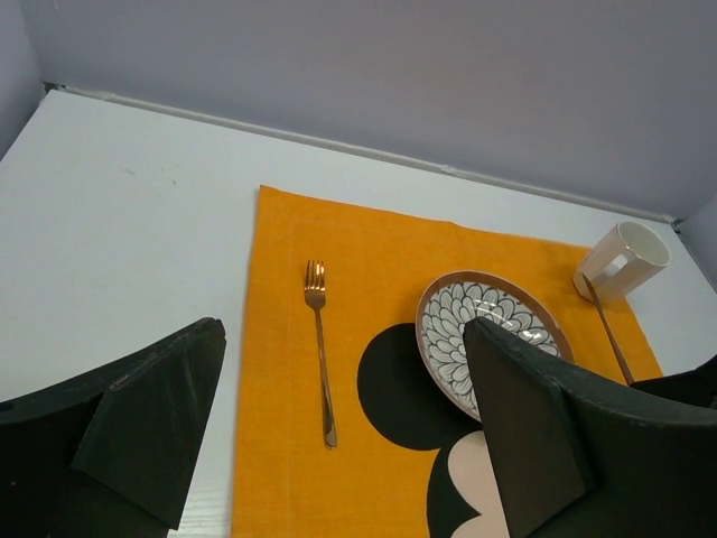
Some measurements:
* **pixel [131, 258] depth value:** 46.3 cm
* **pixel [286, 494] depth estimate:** 37.1 cm
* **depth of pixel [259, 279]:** 49.4 cm
